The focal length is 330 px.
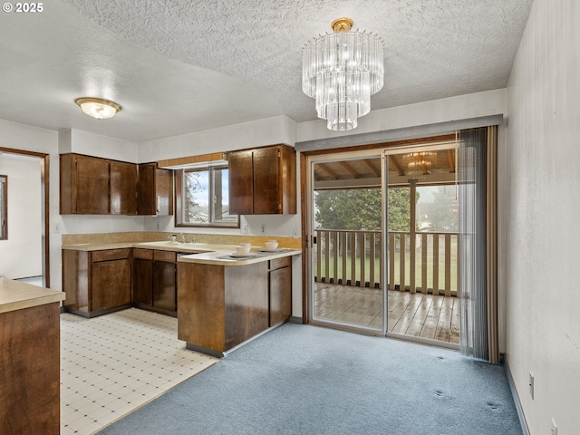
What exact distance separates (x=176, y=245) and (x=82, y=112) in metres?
1.89

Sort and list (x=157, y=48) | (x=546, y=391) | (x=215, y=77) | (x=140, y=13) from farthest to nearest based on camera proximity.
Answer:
1. (x=215, y=77)
2. (x=157, y=48)
3. (x=140, y=13)
4. (x=546, y=391)

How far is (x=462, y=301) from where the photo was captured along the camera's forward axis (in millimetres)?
2947

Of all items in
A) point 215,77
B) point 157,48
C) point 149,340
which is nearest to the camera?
point 157,48

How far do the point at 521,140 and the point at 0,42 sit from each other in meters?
3.42

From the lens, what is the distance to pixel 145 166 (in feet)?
16.1

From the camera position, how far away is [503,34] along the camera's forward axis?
2.04 m

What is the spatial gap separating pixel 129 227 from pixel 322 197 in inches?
126

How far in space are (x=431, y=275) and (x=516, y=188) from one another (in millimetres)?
2335

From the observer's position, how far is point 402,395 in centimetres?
232

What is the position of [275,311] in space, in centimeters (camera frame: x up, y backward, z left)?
(-105, -364, 16)

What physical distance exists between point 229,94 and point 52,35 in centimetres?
137

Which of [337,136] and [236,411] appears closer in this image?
[236,411]

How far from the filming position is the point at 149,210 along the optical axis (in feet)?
15.8

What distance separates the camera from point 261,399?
228cm

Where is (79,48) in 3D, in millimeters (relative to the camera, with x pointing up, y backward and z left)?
(1137, -2195, 1418)

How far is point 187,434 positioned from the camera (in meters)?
1.90

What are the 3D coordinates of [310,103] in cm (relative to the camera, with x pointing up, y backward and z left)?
(114, -326, -20)

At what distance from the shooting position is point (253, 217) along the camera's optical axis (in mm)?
4242

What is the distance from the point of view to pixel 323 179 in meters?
4.00

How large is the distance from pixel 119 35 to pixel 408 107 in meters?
2.58

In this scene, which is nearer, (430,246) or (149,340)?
(149,340)
